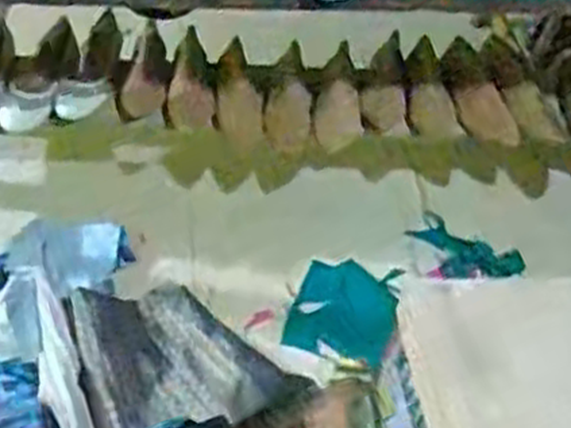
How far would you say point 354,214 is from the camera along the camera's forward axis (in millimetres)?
1760

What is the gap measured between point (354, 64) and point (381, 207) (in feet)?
0.94

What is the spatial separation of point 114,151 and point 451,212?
0.64 metres

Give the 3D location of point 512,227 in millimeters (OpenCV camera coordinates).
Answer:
(411, 23, 1749)

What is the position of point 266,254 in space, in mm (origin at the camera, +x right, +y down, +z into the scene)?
(-39, 78, 1780)

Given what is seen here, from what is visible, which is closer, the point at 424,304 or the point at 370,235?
the point at 424,304

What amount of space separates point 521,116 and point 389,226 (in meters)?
0.31

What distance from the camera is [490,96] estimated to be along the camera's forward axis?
1.65 metres

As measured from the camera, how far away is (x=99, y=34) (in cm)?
150.8

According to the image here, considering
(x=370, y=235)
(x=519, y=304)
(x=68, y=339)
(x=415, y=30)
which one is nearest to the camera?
(x=519, y=304)

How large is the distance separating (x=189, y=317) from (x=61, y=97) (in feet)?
1.41

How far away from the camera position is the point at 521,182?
173.2 cm

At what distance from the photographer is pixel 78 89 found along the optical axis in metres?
1.49

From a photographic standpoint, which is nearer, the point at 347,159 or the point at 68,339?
the point at 68,339

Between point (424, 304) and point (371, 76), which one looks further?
point (371, 76)

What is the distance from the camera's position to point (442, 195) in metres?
1.73

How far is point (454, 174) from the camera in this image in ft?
5.68

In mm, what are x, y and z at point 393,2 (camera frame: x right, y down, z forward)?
(135, -270, 1180)

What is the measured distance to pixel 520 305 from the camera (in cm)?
98.1

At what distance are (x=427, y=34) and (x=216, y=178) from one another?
45.9 centimetres

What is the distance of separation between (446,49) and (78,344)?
2.633 ft

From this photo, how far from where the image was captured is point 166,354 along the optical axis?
1499mm

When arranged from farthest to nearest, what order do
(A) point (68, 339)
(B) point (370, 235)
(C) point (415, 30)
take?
1. (B) point (370, 235)
2. (C) point (415, 30)
3. (A) point (68, 339)
